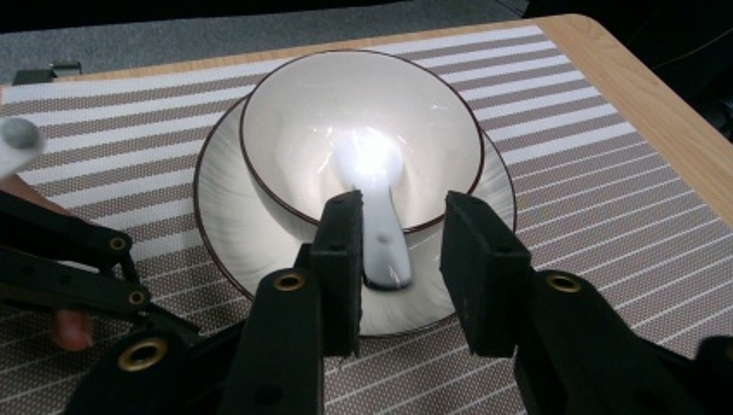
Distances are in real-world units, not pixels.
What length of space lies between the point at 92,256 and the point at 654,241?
321mm

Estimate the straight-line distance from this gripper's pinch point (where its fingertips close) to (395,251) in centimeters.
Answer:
2.0

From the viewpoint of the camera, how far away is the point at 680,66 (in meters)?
1.065

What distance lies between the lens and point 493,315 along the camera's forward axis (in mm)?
75

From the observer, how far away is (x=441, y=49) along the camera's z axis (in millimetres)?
340

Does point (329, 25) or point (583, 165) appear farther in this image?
point (329, 25)

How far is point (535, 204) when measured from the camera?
0.257 meters

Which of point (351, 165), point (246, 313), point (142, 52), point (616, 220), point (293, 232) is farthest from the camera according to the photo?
point (142, 52)

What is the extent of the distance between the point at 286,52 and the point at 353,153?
0.147 metres

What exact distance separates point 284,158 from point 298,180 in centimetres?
1.5

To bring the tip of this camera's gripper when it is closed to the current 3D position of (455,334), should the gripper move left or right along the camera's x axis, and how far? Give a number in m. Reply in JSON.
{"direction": "right", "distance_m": 0.040}

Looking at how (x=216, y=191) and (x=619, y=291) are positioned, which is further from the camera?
(x=619, y=291)

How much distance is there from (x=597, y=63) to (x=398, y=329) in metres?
0.343

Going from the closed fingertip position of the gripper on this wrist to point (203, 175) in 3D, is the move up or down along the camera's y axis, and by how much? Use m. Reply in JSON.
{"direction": "up", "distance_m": 0.023}

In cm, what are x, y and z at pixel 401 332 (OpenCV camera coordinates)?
(1.6, 5.7, 16.9)

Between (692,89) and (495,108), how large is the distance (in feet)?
4.155

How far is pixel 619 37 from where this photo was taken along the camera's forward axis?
1.164 meters

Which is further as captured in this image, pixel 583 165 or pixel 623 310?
pixel 583 165

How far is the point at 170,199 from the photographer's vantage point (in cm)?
22.5

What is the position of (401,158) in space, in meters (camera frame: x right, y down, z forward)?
(0.021, -0.028, 0.217)

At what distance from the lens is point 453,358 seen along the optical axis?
196 millimetres

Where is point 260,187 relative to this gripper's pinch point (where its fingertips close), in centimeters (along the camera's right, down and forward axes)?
(-5.2, -1.4, 4.0)

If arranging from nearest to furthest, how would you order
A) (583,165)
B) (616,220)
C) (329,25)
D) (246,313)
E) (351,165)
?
(246,313) → (351,165) → (616,220) → (583,165) → (329,25)

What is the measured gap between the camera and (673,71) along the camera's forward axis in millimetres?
1087

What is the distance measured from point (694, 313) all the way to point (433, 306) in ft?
0.564

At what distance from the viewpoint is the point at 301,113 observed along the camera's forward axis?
0.204 meters

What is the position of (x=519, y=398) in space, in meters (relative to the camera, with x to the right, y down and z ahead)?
(0.078, 0.097, 0.189)
